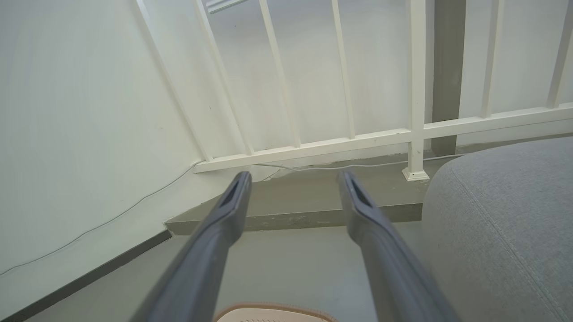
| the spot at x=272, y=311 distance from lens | 42 centimetres |
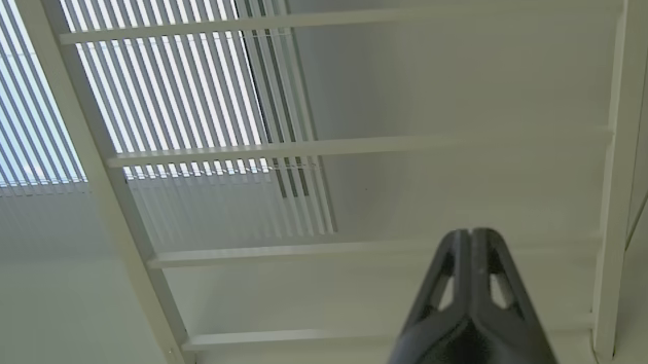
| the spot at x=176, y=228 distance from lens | 110 centimetres |
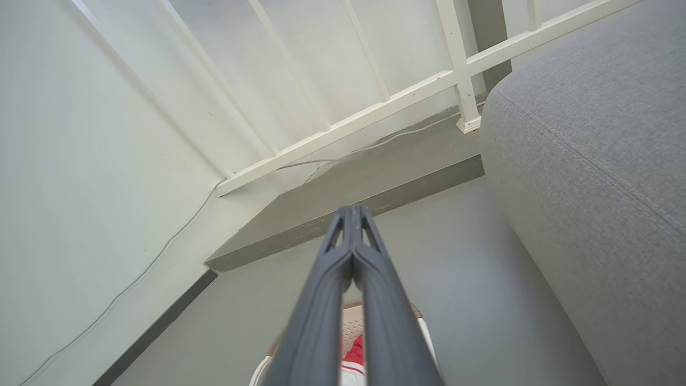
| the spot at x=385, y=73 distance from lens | 91 centimetres |
